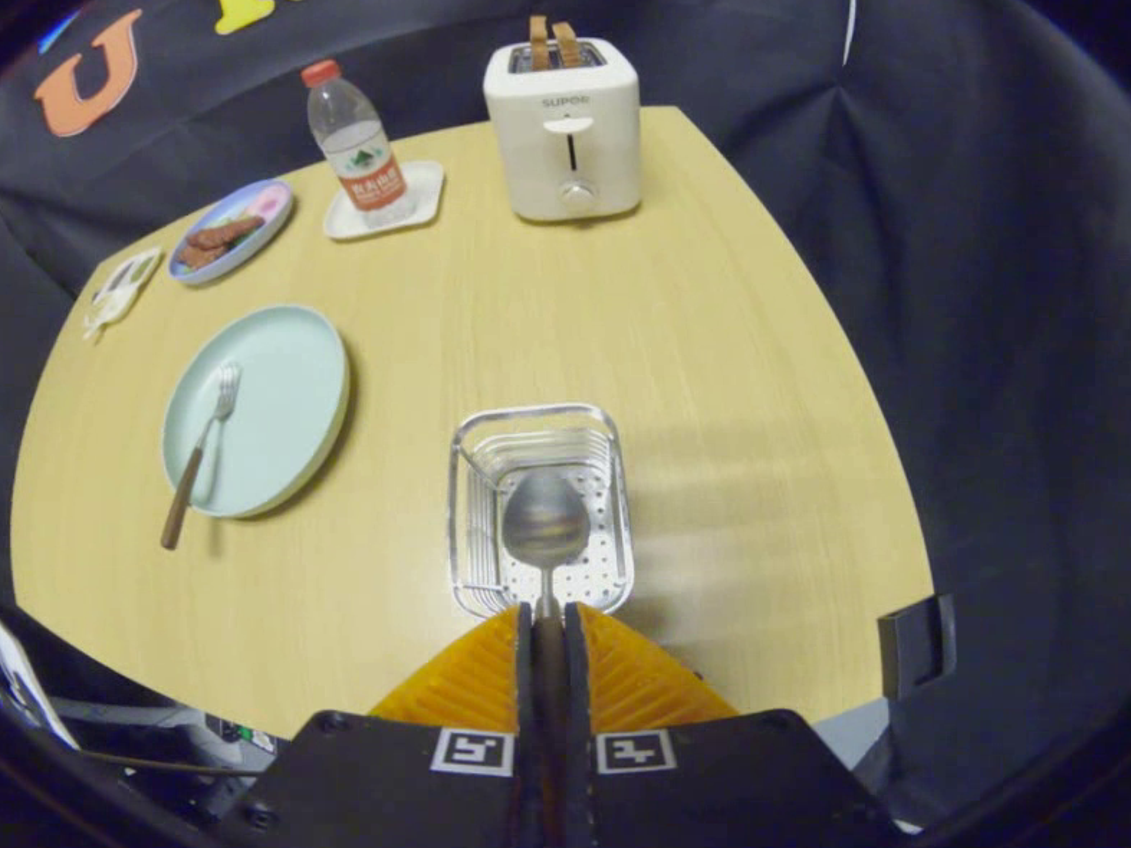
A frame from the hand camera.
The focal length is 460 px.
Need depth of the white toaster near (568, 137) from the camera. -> 12.1 in.
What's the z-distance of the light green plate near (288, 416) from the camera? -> 13.2 in.
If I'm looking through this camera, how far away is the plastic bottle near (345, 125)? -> 12.1 in.
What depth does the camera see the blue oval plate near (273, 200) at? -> 19.5 in.
